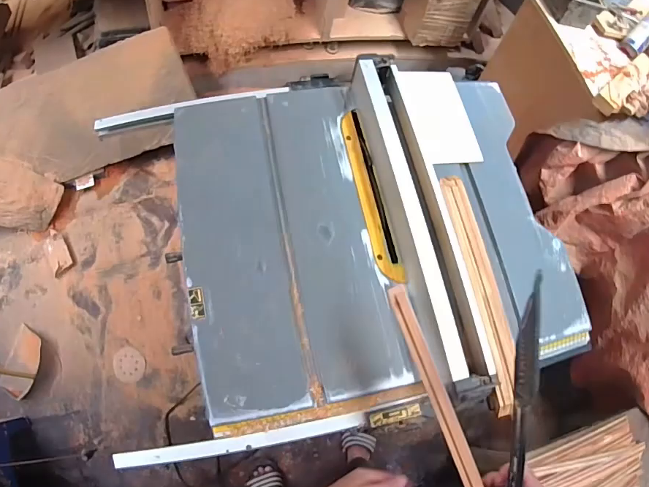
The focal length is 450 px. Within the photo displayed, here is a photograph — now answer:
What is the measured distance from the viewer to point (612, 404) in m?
1.141

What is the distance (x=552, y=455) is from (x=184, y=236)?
0.999m

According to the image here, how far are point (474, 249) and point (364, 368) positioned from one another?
26.3 centimetres

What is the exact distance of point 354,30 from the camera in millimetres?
1778

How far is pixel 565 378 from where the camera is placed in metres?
1.358

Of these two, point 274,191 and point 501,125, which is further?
point 501,125

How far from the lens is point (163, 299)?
5.181 ft

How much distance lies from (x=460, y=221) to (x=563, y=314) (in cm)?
25.8

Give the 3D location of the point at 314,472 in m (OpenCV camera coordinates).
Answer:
(-0.048, 0.768, 1.375)

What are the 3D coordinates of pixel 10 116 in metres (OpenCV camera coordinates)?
(-1.281, -0.525, 1.434)

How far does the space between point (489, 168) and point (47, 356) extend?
164.7 cm

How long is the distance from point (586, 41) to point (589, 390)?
112.4 cm

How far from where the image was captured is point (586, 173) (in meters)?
1.126

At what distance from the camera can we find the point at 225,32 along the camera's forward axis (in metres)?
1.411

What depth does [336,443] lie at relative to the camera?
4.711 feet

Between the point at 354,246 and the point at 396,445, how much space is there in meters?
1.050

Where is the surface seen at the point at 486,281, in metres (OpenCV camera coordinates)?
(0.259, 0.060, 0.687)

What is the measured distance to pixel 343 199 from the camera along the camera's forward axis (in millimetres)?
749

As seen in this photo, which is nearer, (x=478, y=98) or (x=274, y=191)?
(x=274, y=191)

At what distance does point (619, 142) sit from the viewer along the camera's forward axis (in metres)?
0.978
